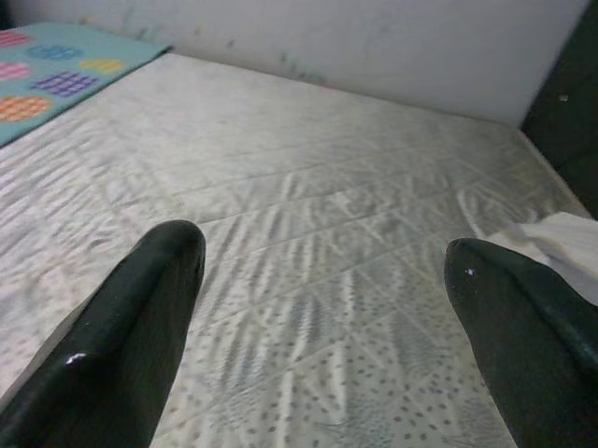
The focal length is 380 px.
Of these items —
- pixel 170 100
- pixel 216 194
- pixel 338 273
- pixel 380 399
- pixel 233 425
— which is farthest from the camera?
pixel 170 100

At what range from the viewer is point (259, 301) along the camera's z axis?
53.3 cm

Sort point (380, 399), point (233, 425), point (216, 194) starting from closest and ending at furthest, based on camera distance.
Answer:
point (233, 425)
point (380, 399)
point (216, 194)

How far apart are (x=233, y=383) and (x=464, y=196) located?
67.8 centimetres

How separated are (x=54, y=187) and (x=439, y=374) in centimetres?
67.9

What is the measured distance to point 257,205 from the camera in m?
0.703

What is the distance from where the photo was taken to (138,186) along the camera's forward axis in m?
0.686

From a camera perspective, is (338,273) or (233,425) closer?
(233,425)

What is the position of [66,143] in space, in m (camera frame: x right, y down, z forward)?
(-0.480, -0.162, 0.754)

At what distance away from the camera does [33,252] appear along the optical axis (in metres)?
0.529

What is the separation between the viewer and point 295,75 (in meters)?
1.292

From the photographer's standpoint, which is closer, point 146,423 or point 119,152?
point 146,423

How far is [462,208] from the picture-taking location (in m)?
0.830

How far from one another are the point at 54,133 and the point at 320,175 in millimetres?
558

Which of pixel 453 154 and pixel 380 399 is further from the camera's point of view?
pixel 453 154

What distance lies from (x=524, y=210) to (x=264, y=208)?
23.85 inches

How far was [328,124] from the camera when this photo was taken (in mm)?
1042

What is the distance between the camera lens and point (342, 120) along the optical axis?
1076mm

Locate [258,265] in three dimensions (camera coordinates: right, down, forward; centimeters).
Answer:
(-7.2, 6.5, 58.7)

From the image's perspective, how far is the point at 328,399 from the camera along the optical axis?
0.442 meters

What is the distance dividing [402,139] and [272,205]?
1.693ft

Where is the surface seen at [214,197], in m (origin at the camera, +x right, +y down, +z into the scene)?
(-0.168, -0.049, 0.700)

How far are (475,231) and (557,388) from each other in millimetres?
775
